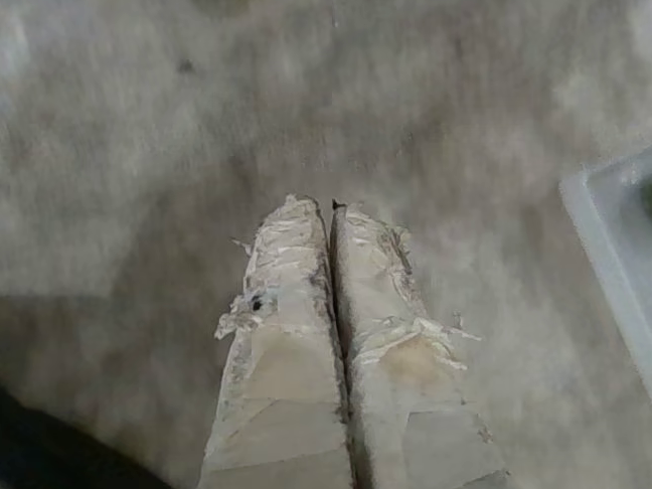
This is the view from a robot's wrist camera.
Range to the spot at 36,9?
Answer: Roughly 20.6 inches.
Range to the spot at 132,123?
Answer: Roughly 21.1 inches.
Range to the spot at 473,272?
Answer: Roughly 22.0 inches.
